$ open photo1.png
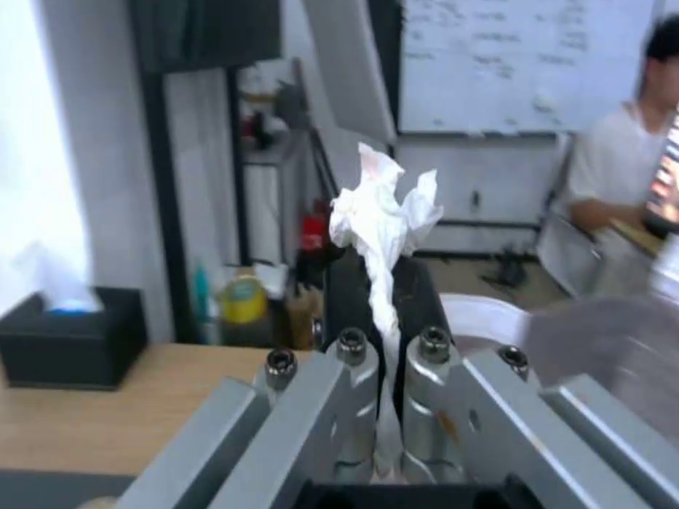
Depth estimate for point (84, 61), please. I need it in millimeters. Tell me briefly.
Roughly 666 millimeters from the viewpoint.

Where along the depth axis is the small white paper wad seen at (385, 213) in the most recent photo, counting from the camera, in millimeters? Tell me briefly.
About 134 millimeters from the camera.

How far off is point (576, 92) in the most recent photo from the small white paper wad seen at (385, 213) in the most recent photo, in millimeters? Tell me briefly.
Roughly 2838 millimeters in a straight line.

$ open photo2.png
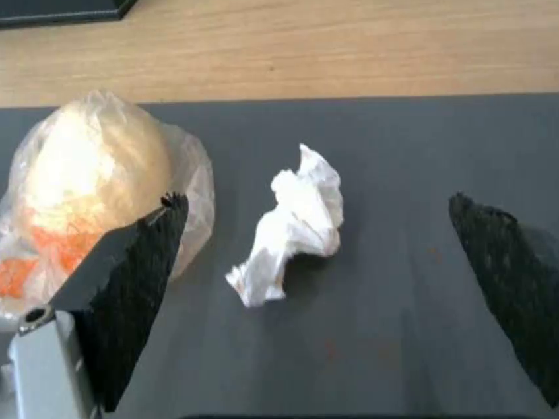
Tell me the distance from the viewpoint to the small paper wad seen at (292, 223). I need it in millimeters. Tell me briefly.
Around 146 millimeters.

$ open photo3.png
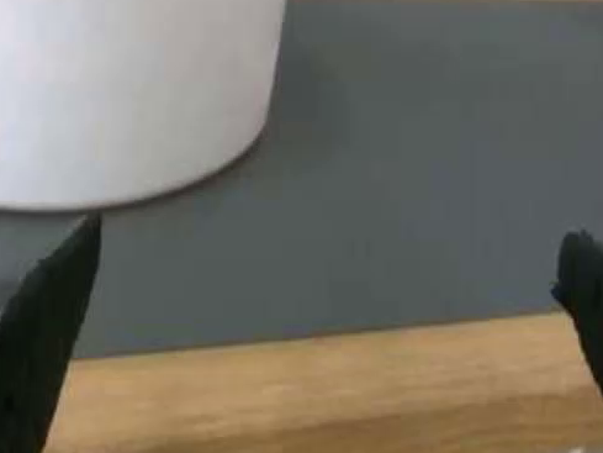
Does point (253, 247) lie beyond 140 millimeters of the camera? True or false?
True.

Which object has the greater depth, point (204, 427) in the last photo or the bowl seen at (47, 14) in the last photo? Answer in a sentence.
The bowl seen at (47, 14) in the last photo is further away.

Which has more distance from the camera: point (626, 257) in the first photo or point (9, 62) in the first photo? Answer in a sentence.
I'd go with point (626, 257) in the first photo.

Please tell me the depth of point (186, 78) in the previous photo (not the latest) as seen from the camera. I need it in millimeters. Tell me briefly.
Roughly 286 millimeters from the viewpoint.

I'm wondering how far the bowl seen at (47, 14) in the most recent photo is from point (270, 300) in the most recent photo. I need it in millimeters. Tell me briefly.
Roughly 109 millimeters.

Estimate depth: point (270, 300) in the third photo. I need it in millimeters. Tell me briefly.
Looks like 212 millimeters.

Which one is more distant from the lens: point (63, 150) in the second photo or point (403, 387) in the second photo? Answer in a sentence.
Point (63, 150) in the second photo is the more distant one.

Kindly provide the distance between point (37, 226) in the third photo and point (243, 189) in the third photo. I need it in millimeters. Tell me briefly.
Best guess: 87 millimeters.

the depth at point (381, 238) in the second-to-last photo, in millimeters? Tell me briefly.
168 millimeters.

